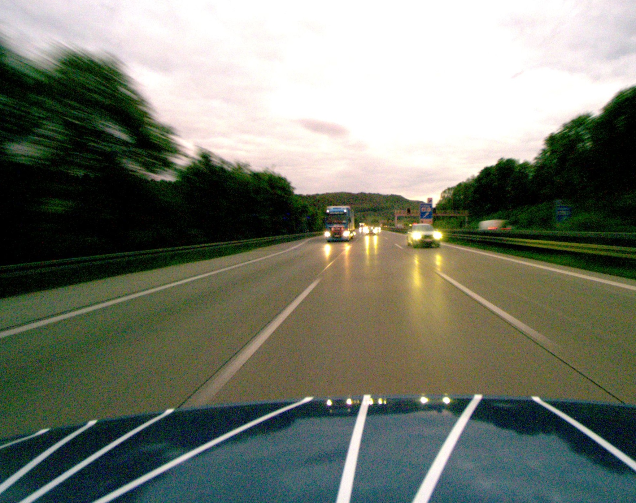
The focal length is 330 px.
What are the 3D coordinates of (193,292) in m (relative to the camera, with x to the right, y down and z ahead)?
(-3.26, 1.08, 9.55)

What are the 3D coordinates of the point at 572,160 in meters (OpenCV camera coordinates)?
(51.17, -18.20, 58.29)

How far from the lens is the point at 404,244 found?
2729cm

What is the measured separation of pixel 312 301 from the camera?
7694 mm

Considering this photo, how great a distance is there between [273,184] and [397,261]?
120 feet

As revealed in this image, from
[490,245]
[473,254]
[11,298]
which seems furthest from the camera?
[490,245]

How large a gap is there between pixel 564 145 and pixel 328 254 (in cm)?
6914

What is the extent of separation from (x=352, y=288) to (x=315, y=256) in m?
10.7

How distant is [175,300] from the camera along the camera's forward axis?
851cm

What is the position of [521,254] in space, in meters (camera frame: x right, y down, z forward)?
(9.56, 0.16, 14.22)

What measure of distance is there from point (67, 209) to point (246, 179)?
1400cm

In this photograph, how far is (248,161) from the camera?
40.1 metres

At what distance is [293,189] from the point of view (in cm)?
5655

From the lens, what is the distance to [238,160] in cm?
3980

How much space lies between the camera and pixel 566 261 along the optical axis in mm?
10825

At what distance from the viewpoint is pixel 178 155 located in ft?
81.9

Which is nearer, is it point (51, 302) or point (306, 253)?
point (51, 302)

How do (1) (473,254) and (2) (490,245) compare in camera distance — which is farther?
(2) (490,245)

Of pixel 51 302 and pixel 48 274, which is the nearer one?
pixel 51 302

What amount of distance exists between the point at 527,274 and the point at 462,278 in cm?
234

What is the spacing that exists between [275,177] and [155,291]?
134 feet

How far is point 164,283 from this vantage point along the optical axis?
11438 millimetres

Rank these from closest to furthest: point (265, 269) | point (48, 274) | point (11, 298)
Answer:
point (11, 298) → point (48, 274) → point (265, 269)
